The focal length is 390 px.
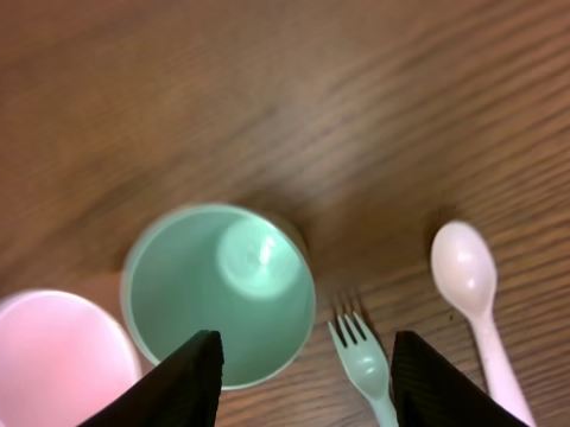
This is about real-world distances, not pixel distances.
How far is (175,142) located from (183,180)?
24mm

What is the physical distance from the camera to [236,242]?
236 mm

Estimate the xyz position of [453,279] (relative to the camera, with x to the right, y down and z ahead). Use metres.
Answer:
(0.094, 0.037, 0.211)

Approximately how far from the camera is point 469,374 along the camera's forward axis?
225 mm

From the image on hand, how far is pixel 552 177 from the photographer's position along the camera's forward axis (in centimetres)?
20.7

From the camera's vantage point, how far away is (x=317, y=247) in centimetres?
23.1

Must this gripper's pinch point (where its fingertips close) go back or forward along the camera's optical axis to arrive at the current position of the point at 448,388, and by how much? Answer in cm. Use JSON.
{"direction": "back", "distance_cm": 3.2}

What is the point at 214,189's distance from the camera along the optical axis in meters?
0.237

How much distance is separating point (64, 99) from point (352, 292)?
21.5cm

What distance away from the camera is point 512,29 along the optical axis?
20.3 centimetres

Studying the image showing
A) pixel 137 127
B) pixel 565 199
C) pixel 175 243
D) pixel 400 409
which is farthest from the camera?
pixel 137 127

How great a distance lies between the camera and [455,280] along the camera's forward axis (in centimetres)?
21.0

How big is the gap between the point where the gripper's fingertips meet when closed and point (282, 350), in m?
0.074

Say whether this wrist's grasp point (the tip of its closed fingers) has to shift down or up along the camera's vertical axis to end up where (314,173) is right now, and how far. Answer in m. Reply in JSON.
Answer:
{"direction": "up", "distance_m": 0.058}

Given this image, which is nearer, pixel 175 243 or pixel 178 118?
pixel 175 243

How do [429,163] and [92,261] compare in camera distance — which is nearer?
[429,163]

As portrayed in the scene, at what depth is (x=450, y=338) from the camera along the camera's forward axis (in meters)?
0.225

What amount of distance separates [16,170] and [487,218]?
294 millimetres

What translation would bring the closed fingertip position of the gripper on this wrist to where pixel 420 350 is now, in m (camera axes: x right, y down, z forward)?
(0.024, -0.006, -0.017)

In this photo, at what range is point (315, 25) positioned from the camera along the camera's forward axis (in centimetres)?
21.8

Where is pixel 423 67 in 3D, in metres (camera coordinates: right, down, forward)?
(0.078, -0.082, 0.212)

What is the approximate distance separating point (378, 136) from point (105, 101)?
0.168m

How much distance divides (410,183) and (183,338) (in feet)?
0.479

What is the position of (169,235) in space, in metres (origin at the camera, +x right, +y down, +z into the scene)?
(-0.048, 0.009, 0.164)

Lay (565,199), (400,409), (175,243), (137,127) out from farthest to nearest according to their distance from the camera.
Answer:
(137,127)
(565,199)
(175,243)
(400,409)

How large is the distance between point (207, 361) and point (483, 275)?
0.175 meters

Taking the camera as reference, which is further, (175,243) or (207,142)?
(207,142)
